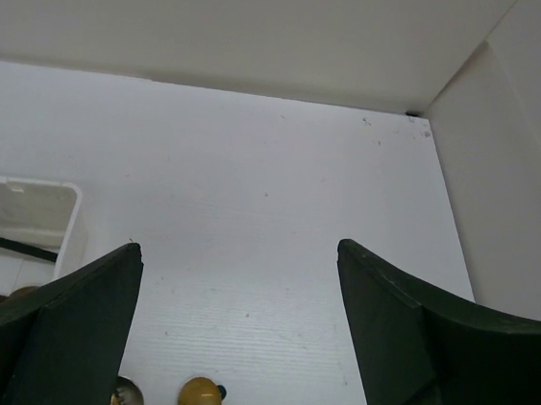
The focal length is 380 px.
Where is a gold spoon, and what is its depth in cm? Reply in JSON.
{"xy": [200, 394], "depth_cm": 35.2}
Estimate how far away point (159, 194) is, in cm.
46.3
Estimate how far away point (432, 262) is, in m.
0.482
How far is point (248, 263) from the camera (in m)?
0.439
